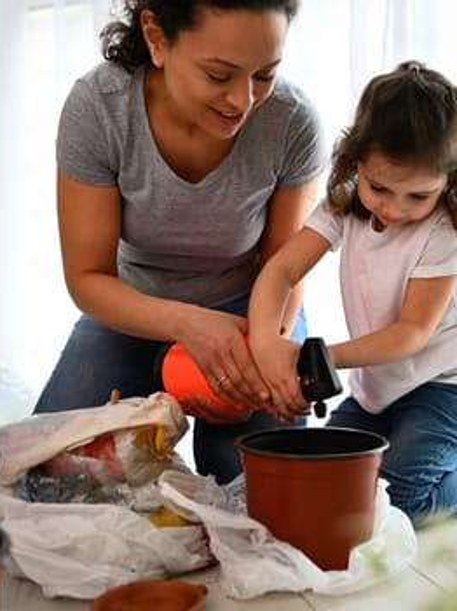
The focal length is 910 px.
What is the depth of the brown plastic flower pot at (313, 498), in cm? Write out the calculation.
Edge pixels: (238, 447), (386, 447)
Physical span ≈ 18.3 cm
Span in pixels = 386 - 238 = 148 px
Distance from the camera = focal length · physical span / span in pixels = 910 · 18.3 / 148 = 112.5 cm
